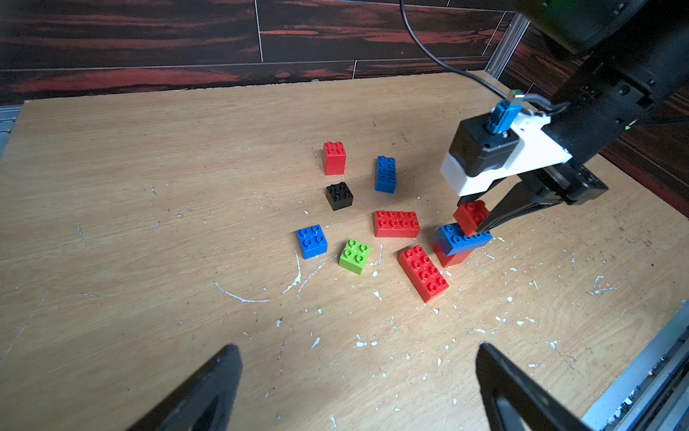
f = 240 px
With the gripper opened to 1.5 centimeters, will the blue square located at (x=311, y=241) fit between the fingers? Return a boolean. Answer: false
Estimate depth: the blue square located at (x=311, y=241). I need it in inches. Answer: 12.2 inches
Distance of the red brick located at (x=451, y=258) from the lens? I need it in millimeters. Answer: 321 millimeters
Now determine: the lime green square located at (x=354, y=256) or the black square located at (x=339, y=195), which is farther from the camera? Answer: the black square
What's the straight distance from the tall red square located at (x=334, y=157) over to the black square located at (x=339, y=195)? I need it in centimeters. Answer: 6.3 centimeters
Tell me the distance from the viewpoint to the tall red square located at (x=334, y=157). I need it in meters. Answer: 0.381 meters
